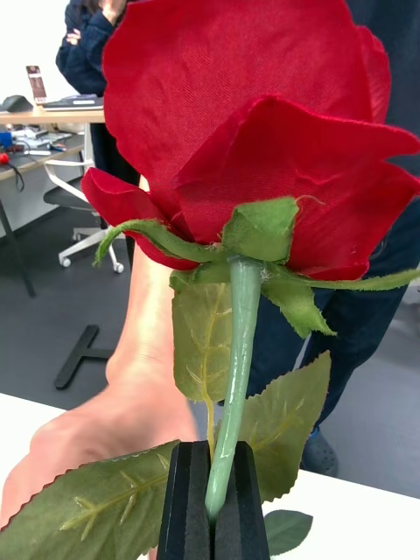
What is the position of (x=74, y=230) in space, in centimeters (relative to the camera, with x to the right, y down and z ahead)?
(-97.9, -37.9, 256.8)

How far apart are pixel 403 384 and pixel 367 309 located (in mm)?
824

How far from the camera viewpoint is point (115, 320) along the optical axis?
5.987 ft

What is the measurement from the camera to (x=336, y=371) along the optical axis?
1.03 meters

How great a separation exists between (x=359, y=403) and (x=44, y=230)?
2.56m

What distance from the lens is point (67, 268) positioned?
2.27 m

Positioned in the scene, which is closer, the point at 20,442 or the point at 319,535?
the point at 319,535

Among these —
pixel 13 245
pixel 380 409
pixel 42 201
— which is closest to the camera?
pixel 380 409

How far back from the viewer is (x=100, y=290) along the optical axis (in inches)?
80.78

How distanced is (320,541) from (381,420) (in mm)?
1099

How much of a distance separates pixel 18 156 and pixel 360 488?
2.23 m

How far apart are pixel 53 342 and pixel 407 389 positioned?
5.310 feet

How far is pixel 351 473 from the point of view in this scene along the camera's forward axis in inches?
44.77

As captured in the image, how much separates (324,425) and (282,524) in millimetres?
1016

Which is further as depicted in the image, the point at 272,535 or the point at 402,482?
the point at 402,482

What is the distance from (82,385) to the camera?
1.47m

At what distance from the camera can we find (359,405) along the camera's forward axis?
1353mm

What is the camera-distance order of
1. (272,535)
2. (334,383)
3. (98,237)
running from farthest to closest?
(98,237) → (334,383) → (272,535)

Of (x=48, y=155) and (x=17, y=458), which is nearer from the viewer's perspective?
(x=17, y=458)

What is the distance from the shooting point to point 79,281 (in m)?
2.14

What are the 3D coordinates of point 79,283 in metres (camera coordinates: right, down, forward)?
(-0.784, 0.012, 2.131)

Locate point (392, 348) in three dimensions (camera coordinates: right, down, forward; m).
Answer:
(0.874, 0.316, 1.597)

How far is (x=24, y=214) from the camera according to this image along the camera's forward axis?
9.113 ft
